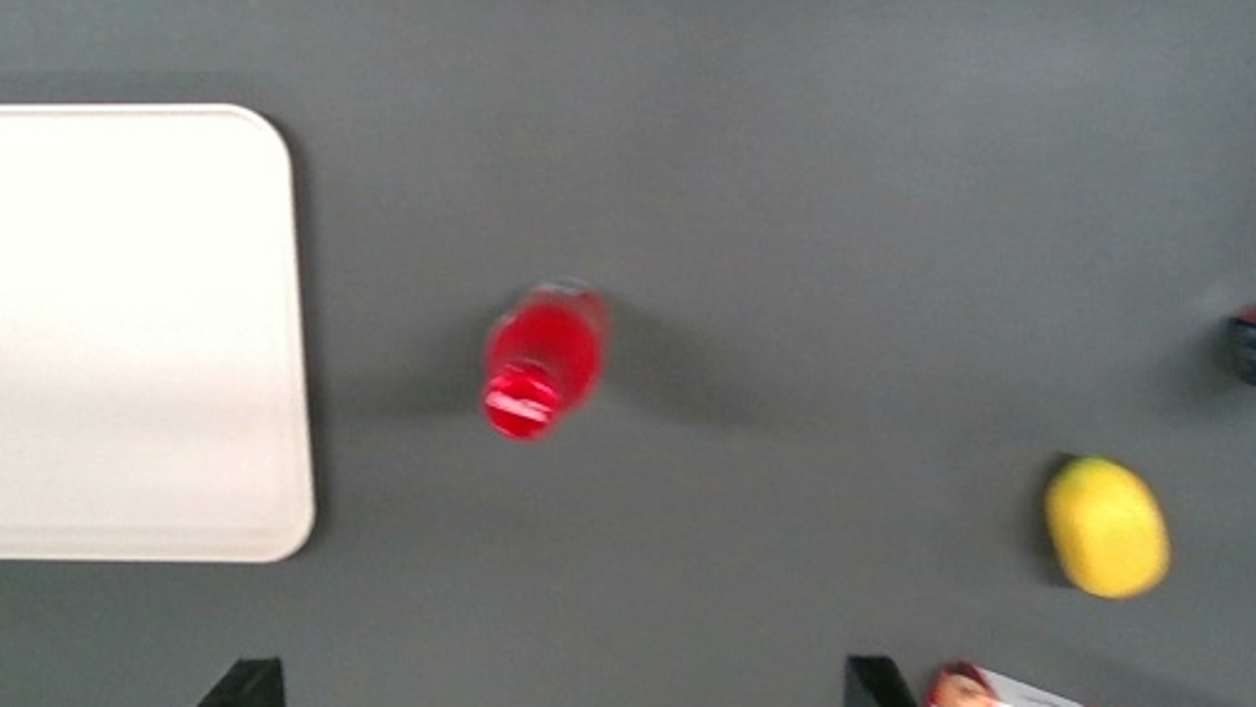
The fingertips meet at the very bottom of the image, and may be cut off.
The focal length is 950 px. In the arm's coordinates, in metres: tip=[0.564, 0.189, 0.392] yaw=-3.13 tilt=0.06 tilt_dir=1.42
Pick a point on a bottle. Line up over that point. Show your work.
Bottle: at (545, 346)
Where the gripper would land: (605, 323)
Offset right in the image ≈ -0.023 m
Offset up in the image ≈ 0.008 m, after correcting for the viewing angle (in raw pixels, the point is below the landing spot)
Image right, in the arm's axes = (cos(yaw), sin(yaw)) = (cos(-3.13), sin(-3.13)) = (-1.000, -0.012)
Image up, in the arm's axes = (-sin(yaw), cos(yaw)) = (0.012, -1.000)
Move = offset right × image right + offset up × image up = -0.023 × (-1.000, -0.012) + 0.008 × (0.012, -1.000) = (0.023, -0.008) m
New position = tip + move = (0.564, 0.189) + (0.023, -0.008) = (0.587, 0.181) m
Distance to move = √(0.023² + (-0.008)²) = 0.024 m
Lined up before the move (within 0.02 m)? 0.024 ≥ 0.02, so no
